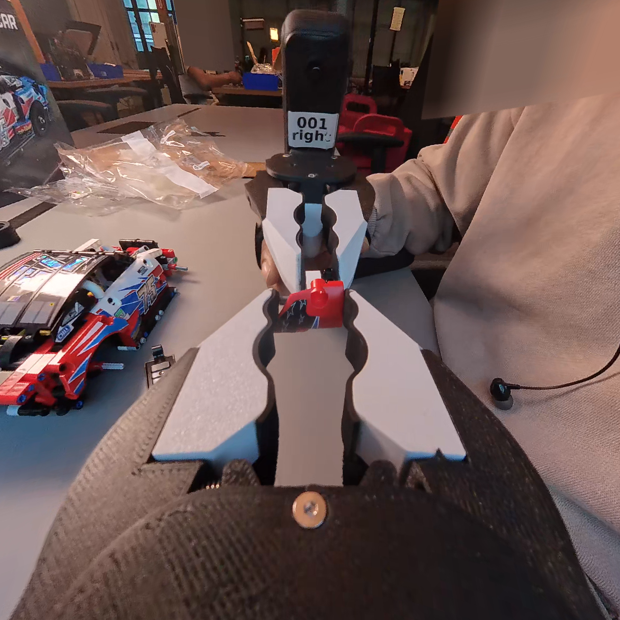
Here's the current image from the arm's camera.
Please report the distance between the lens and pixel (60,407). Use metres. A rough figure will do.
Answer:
0.19m, roughly.
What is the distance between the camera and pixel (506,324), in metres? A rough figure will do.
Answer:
Somewhere near 0.21m.
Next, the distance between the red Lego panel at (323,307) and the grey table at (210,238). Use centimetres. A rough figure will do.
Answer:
I get 36cm.
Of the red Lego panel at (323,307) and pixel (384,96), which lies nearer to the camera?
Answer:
The red Lego panel at (323,307) sits closer.
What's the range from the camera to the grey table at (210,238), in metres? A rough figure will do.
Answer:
It's about 0.44m away.
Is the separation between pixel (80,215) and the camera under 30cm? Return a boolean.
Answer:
False
